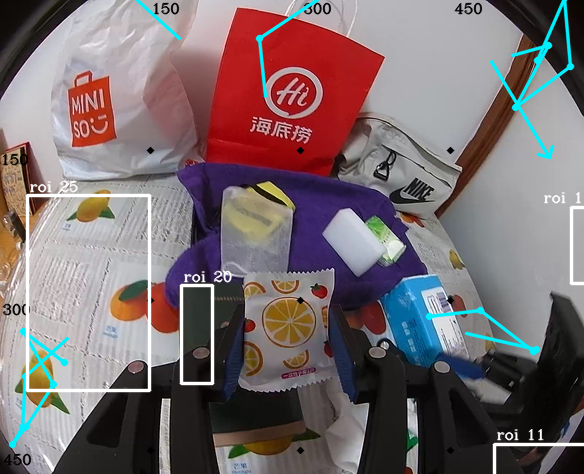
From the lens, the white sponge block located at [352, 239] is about 11.1 in away.
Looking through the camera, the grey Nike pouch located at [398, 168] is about 15.0 in away.
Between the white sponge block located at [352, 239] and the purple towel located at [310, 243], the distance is 2.3 in.
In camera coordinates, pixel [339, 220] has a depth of 11.4 in.
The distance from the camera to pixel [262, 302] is 4.5 in.
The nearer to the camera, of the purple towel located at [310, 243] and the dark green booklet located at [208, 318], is the dark green booklet.
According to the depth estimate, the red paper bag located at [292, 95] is 10.5 in from the camera.
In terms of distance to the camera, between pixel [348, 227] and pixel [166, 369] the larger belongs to pixel [348, 227].
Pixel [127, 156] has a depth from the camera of 8.9 in.
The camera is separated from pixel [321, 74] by 9.5 in.
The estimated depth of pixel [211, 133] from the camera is 12.0 in.
